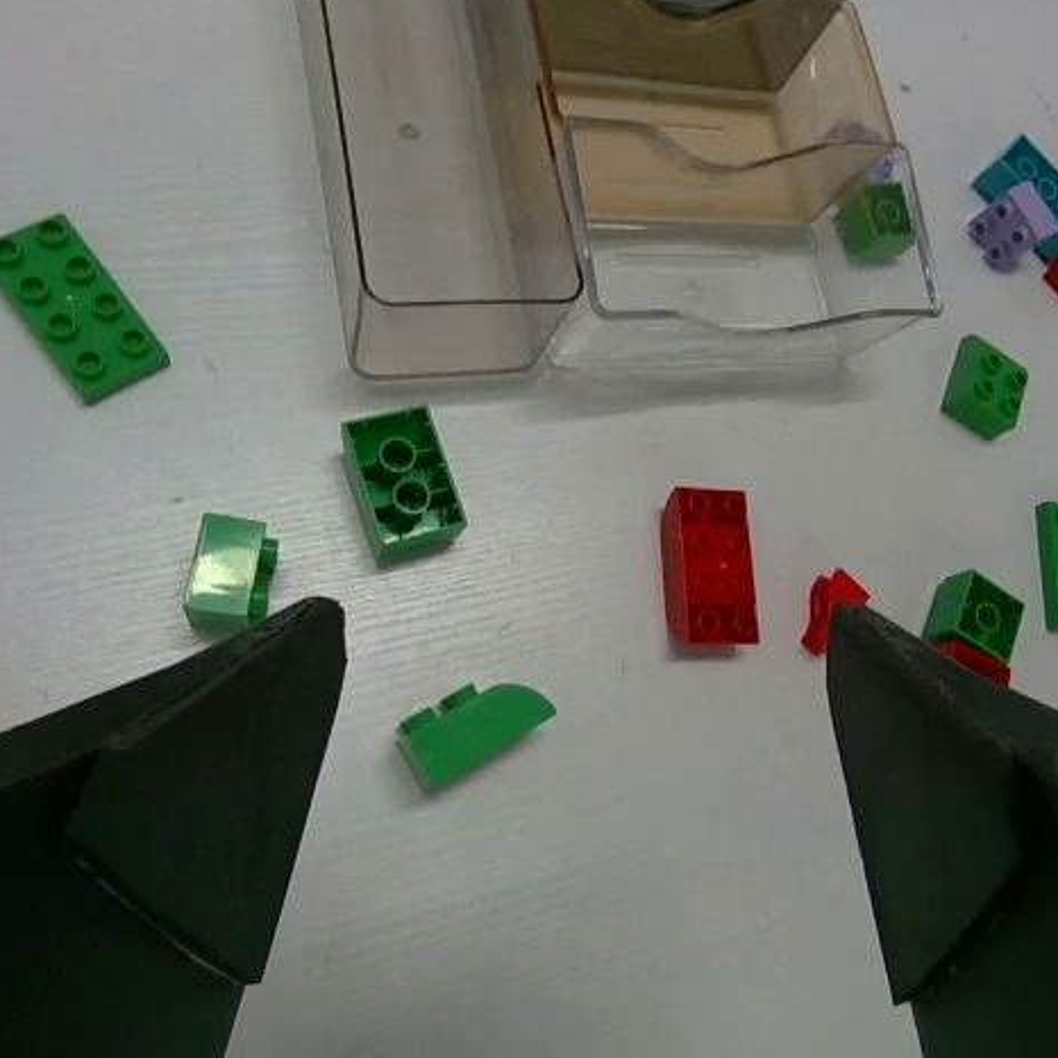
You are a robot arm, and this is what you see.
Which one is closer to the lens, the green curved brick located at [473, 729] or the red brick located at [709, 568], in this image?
The green curved brick.
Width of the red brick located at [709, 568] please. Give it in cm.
3.6 centimetres.
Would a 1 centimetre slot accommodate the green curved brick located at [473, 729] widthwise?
No.
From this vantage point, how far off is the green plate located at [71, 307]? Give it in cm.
30.5 centimetres.
